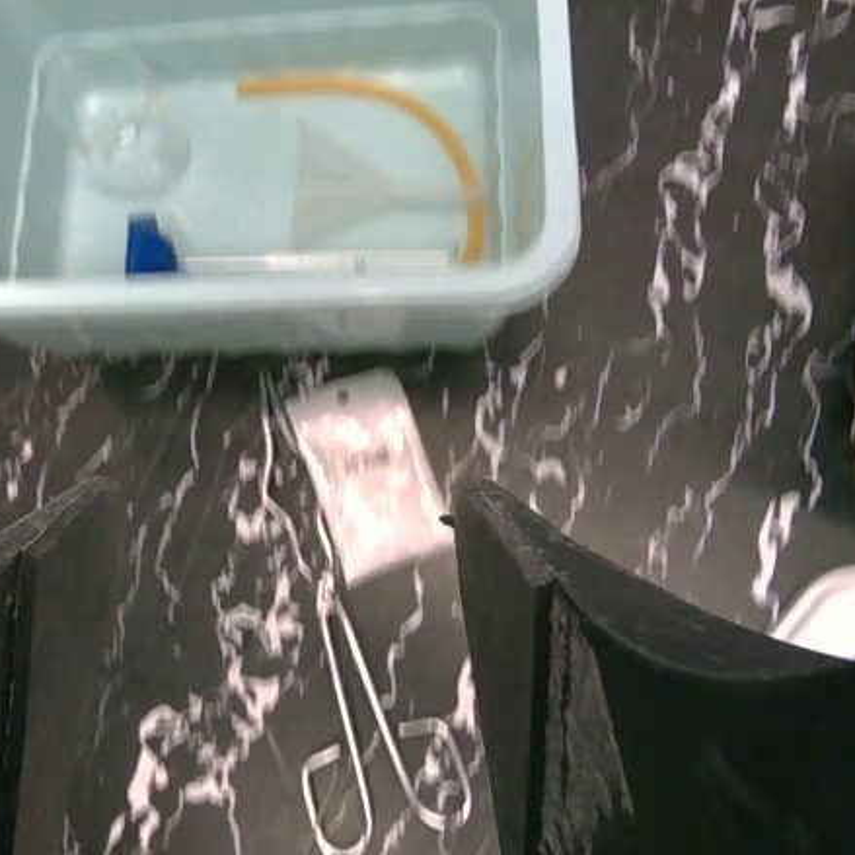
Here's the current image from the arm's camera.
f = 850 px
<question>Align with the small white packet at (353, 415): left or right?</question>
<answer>The answer is right.</answer>
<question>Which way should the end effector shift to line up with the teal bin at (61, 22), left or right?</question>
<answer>The answer is left.</answer>
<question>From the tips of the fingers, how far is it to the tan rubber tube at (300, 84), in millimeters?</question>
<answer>386 millimeters from the fingertips.</answer>
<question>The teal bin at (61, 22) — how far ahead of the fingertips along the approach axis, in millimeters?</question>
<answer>Roughly 368 millimeters ahead of the tips.</answer>
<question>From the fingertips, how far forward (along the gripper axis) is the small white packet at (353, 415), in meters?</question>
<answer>Roughly 0.187 meters.</answer>
